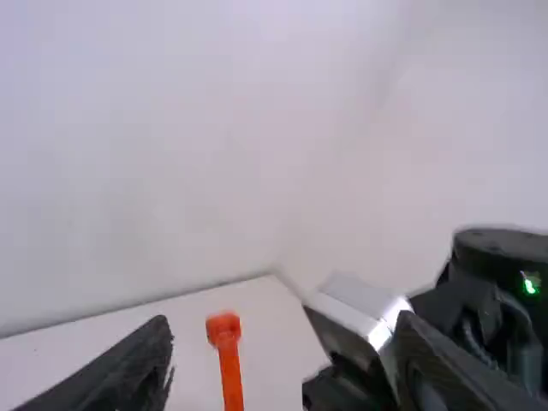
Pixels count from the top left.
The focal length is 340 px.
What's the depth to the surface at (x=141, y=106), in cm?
45.5cm

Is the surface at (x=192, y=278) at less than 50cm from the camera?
no

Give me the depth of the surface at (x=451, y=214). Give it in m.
0.816m

